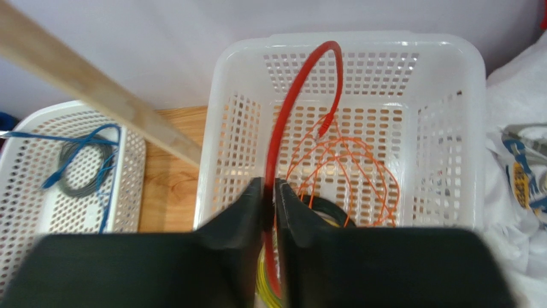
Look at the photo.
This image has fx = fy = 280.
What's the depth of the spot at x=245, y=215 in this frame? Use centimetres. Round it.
9 centimetres.
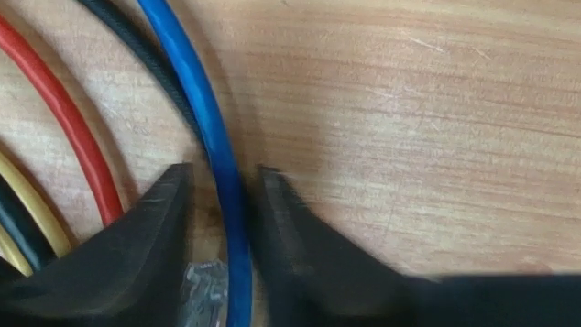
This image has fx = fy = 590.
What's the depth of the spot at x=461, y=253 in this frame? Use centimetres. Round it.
16 centimetres.
